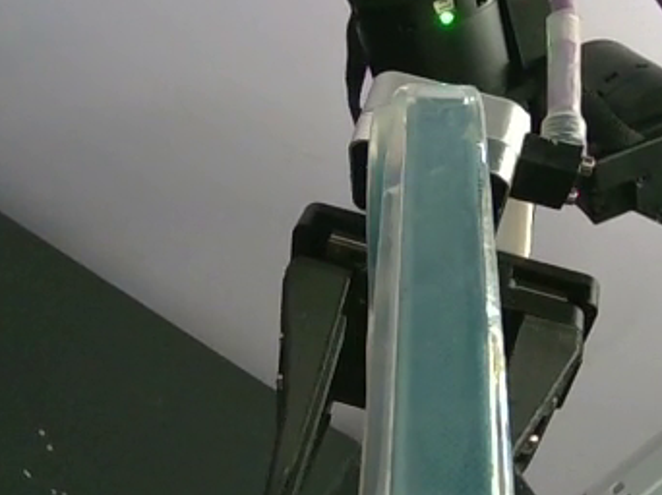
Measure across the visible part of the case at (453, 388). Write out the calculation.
Actual size ≈ 1.2 cm
Edges: (366, 388), (506, 388)
Apparent size = 506 − 366 = 140 px
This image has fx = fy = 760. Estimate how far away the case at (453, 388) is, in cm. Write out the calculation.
Depth = focal length × actual size ÷ apparent size = 760 × 1.2 ÷ 140 = 6.5 cm
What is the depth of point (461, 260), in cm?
7.5
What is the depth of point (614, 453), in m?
0.833
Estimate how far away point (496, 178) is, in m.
0.190
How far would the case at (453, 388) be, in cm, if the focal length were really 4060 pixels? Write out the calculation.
Depth = focal length × actual size ÷ apparent size = 4060 × 1.2 ÷ 140 = 34.8 cm
